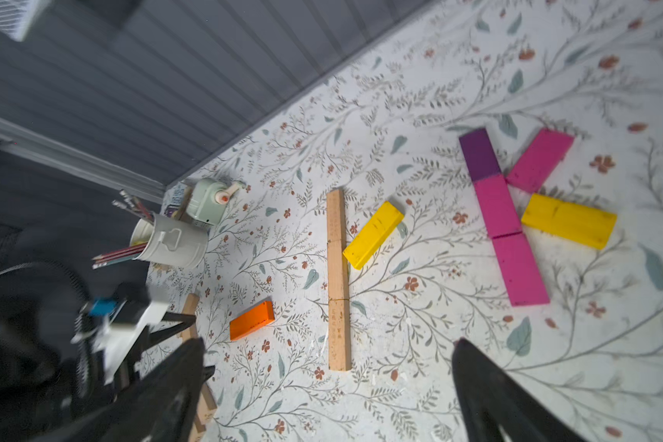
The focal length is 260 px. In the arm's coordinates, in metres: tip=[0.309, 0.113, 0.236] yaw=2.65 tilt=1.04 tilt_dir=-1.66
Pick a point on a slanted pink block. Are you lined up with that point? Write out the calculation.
Slanted pink block: pixel (491, 189)
Where the gripper would land if lowered vertically: (455, 346)
Error right in the picture ≈ 0.067 m
Error up in the picture ≈ 0.141 m
Picture right, in the arm's axes = (cos(yaw), sin(yaw)) = (cos(2.65), sin(2.65)) = (-0.882, 0.472)
Picture up, in the arm's axes = (-sin(yaw), cos(yaw)) = (-0.472, -0.882)
Move = error right · picture right + error up · picture up = 0.067 · (-0.882, 0.472) + 0.141 · (-0.472, -0.882) = (-0.126, -0.093) m
Goal = tip + move = (0.309, 0.113) + (-0.126, -0.093) = (0.183, 0.020) m
Length of the move = √((-0.126)² + (-0.093)²) = 0.157 m
Lined up (within 0.02 m)? 0.157 ≥ 0.02, so no
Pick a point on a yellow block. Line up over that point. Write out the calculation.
Yellow block: pixel (584, 224)
Where the gripper would land if lowered vertically: (455, 346)
Error right in the picture ≈ 0.126 m
Error up in the picture ≈ 0.091 m
Picture right, in the arm's axes = (cos(yaw), sin(yaw)) = (cos(2.65), sin(2.65)) = (-0.882, 0.472)
Picture up, in the arm's axes = (-sin(yaw), cos(yaw)) = (-0.472, -0.882)
Move = error right · picture right + error up · picture up = 0.126 · (-0.882, 0.472) + 0.091 · (-0.472, -0.882) = (-0.154, -0.021) m
Goal = tip + move = (0.309, 0.113) + (-0.154, -0.021) = (0.155, 0.092) m
Length of the move = √((-0.154)² + (-0.021)²) = 0.155 m
Lined up before moving (within 0.02 m)? 0.155 ≥ 0.02, so no
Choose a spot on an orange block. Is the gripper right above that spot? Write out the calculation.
Orange block: pixel (260, 315)
Where the gripper would land if lowered vertically: (455, 346)
Error right in the picture ≈ -0.277 m
Error up in the picture ≈ 0.037 m
Picture right, in the arm's axes = (cos(yaw), sin(yaw)) = (cos(2.65), sin(2.65)) = (-0.882, 0.472)
Picture up, in the arm's axes = (-sin(yaw), cos(yaw)) = (-0.472, -0.882)
Move = error right · picture right + error up · picture up = -0.277 · (-0.882, 0.472) + 0.037 · (-0.472, -0.882) = (0.227, -0.163) m
Goal = tip + move = (0.309, 0.113) + (0.227, -0.163) = (0.536, -0.050) m
Length of the move = √(0.227² + (-0.163)²) = 0.279 m
Lined up (within 0.02 m)? 0.279 ≥ 0.02, so no
